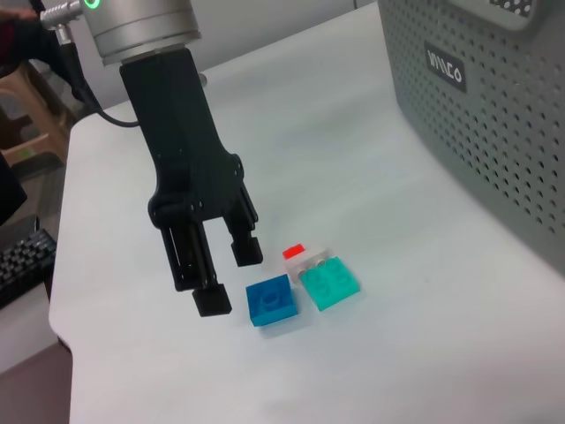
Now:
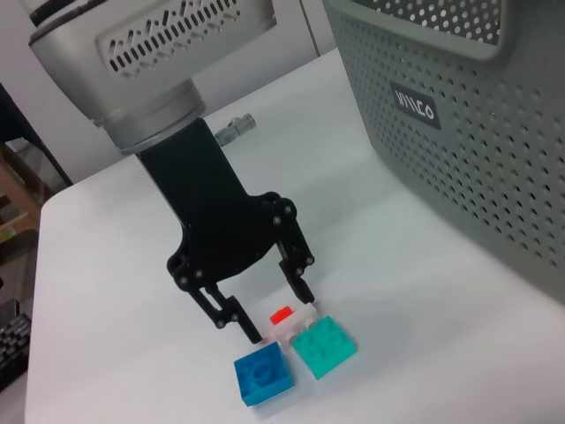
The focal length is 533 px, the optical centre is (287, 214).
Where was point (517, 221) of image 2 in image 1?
[524, 187]
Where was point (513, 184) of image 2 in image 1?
[525, 151]
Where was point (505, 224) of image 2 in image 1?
[513, 189]
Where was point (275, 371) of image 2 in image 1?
[283, 299]
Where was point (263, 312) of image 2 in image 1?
[277, 247]
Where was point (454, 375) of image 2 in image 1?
[444, 320]
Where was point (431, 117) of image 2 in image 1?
[458, 80]
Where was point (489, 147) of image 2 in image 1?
[508, 115]
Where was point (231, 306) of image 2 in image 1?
[247, 239]
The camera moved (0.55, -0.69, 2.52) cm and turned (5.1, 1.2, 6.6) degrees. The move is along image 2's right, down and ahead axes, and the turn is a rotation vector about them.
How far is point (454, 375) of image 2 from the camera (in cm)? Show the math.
Match in image 1: (444, 320)
Lens distortion: small
Without the rotation = (444, 320) rotated by (-5.1, -1.2, -6.6) degrees = (449, 351)
Disparity in y = 351 - 375 = -24 px
Pixels from centre = 351 - 214 = 137 px
Depth = (focal length * move down - pixels from centre * move ahead) / disparity = (533 * (-0.69) - 137 * 2.52) / (-24) = (-367.77 - 345.24) / (-24) = -713.01 / (-24) = 29.7 cm
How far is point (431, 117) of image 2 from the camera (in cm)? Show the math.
Match in image 1: (458, 80)
Lens distortion: small
Without the rotation = (458, 80) rotated by (-5.1, -1.2, -6.6) degrees = (429, 113)
Disparity in y = 113 - 117 = -4 px, too small to triangulate
Depth: about 32.3 cm
